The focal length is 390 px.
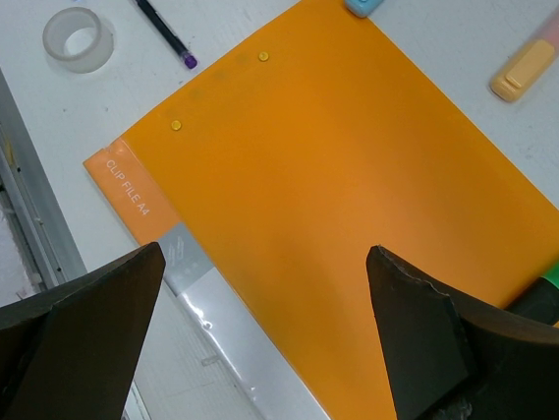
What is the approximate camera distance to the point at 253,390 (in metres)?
0.258

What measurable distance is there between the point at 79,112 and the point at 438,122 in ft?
0.950

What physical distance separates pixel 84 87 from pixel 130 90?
0.134ft

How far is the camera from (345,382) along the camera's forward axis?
0.256 m

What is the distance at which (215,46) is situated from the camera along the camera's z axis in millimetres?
318

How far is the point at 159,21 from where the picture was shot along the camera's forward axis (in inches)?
12.62

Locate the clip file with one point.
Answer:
[359, 167]

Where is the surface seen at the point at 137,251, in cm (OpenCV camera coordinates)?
(-5.0, 1.4, 13.4)

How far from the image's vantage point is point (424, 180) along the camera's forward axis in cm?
28.0

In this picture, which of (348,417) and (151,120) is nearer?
(348,417)

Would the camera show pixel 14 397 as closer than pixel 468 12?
Yes

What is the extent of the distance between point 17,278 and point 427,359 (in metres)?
0.318

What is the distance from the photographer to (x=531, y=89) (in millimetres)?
287

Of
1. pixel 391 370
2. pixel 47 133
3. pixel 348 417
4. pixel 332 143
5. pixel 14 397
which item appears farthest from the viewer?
pixel 47 133

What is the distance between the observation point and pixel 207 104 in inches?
11.75

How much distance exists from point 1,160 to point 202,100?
0.194 metres

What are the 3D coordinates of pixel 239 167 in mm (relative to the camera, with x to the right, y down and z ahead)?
(-30, -31, 288)

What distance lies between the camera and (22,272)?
0.978ft
